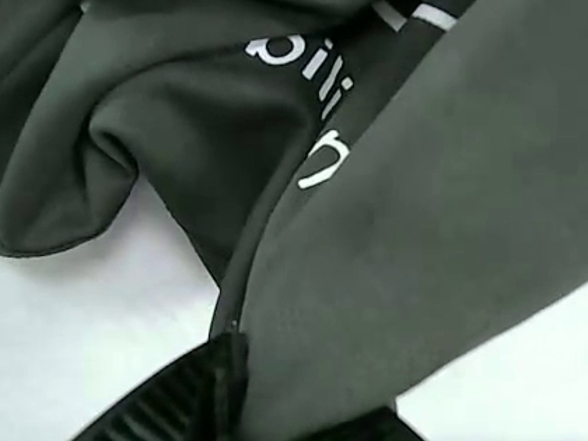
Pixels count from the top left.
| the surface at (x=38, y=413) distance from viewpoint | 8.5 inches. |
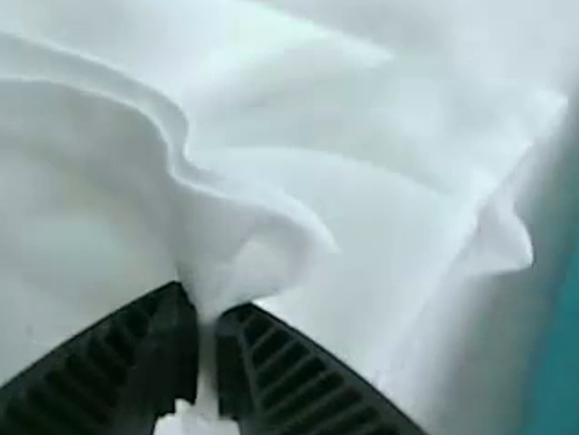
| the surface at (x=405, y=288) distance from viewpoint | 6.9 inches. |
